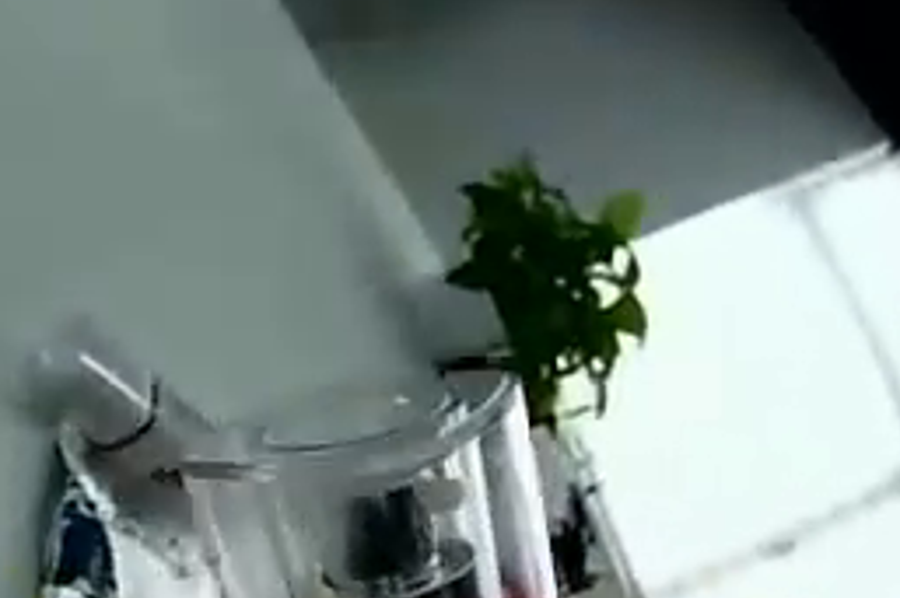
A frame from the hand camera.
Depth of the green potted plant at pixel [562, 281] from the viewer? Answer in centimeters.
103.7
